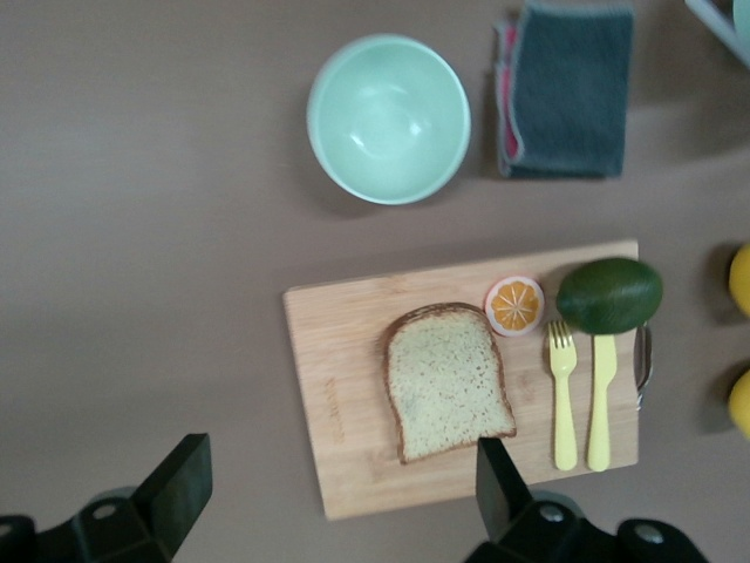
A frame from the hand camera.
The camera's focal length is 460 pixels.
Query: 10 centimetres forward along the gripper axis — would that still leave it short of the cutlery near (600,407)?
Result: yes
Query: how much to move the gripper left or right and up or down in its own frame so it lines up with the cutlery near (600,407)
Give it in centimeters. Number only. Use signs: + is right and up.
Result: (+23, -9)
